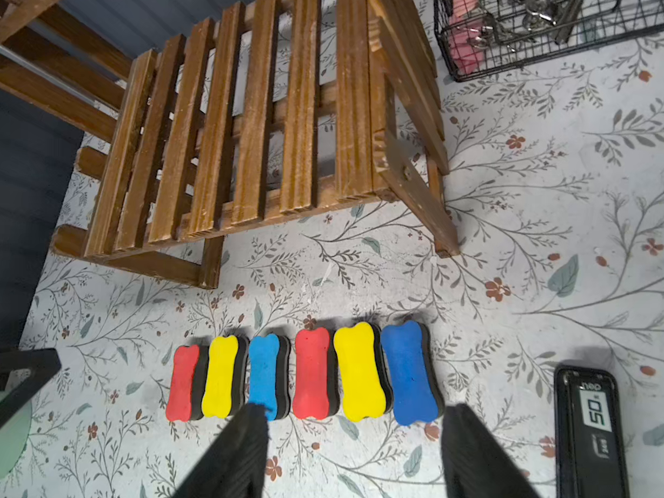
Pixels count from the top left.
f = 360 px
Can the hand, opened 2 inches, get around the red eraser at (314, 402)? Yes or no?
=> Yes
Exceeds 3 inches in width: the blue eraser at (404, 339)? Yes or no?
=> No
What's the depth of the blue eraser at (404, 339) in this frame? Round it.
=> 12 inches
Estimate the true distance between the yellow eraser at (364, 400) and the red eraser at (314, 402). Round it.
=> 2 inches
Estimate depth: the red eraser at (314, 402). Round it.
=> 12 inches
